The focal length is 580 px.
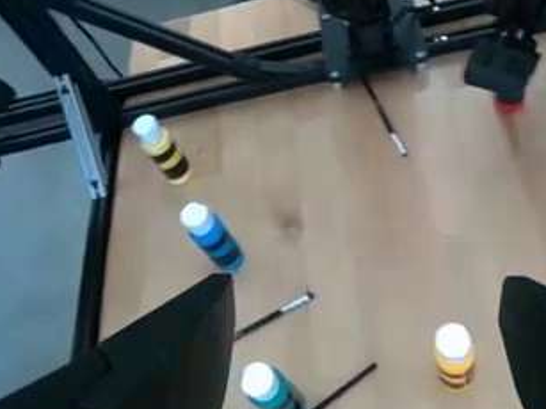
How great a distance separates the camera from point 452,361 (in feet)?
1.430

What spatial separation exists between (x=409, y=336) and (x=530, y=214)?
0.580 feet

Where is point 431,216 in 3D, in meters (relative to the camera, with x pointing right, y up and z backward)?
(0.168, -0.012, -0.598)

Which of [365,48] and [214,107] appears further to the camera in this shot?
[214,107]

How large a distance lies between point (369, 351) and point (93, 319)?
0.306 metres

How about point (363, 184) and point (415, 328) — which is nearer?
point (415, 328)

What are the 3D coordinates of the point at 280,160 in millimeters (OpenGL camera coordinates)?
(10, 52, -690)

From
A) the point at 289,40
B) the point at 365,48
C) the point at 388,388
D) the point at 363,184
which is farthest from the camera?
the point at 289,40

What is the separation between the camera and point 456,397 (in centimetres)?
50.0

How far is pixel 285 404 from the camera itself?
1.617 feet

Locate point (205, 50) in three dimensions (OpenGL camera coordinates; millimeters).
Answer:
(-78, 183, -695)

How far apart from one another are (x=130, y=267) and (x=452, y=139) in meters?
0.393

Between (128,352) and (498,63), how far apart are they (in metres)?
0.485

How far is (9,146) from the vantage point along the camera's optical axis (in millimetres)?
820

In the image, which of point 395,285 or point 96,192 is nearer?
point 395,285

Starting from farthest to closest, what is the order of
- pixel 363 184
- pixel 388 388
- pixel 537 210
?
1. pixel 363 184
2. pixel 537 210
3. pixel 388 388

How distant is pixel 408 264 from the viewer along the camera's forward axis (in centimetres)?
57.7

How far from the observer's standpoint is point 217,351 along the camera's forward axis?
0.309ft

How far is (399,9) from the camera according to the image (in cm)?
68.6

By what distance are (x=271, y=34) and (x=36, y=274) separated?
1271 mm

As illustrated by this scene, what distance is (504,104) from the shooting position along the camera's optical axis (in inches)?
25.15

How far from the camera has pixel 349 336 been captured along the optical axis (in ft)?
1.827

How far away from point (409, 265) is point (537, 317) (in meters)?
0.499
